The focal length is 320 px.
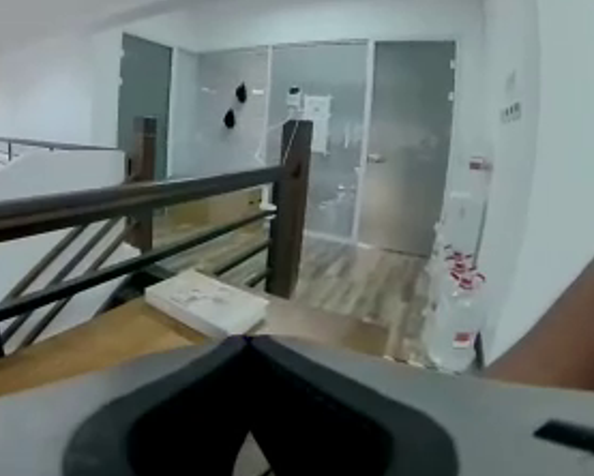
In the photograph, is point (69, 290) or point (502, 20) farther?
point (502, 20)

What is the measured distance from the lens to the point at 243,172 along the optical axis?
1.359m

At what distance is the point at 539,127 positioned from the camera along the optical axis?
4.632 ft

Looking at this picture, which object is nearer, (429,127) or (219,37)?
(429,127)

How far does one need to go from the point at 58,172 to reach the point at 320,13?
3458mm

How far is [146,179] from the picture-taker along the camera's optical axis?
2.576 metres

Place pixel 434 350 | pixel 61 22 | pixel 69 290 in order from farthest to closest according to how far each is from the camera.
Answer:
pixel 61 22 > pixel 434 350 > pixel 69 290

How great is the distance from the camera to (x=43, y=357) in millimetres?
534

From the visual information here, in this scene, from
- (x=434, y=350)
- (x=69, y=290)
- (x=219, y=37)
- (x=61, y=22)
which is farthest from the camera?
(x=219, y=37)

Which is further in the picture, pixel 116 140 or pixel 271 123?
pixel 271 123

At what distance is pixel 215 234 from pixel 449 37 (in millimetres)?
3462

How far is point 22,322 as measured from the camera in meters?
1.808

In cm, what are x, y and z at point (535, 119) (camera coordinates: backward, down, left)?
(-145.9, -55.7, -125.0)

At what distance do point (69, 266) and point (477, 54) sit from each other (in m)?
4.396

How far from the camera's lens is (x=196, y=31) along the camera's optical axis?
159.09 inches

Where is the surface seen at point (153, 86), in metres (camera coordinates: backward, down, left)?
(-3.707, -1.984, 1.878)

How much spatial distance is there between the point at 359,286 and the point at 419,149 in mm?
1740

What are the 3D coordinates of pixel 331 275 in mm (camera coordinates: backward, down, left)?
(-3186, 363, -331)

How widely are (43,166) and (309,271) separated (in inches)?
97.99

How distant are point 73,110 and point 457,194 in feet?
13.385

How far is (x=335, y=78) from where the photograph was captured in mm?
3690

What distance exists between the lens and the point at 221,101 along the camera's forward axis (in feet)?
14.095

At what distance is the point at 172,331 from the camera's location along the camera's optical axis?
72.3cm
